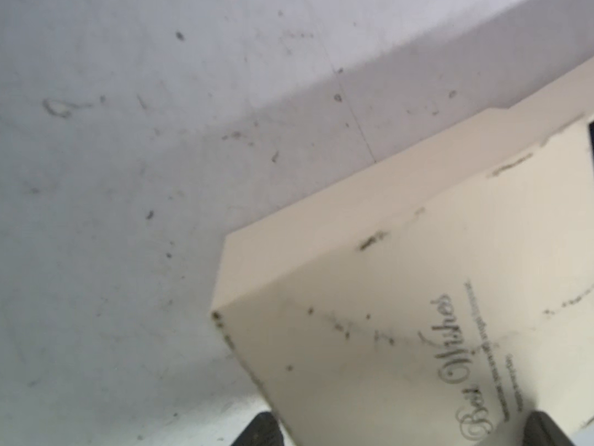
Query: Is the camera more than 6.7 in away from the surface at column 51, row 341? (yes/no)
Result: No
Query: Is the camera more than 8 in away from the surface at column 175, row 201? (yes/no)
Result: No
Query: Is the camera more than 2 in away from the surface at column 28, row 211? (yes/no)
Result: Yes
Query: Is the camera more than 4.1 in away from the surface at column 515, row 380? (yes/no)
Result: No
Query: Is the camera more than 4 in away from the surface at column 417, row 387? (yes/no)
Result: No
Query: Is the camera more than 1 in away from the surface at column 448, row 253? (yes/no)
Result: Yes
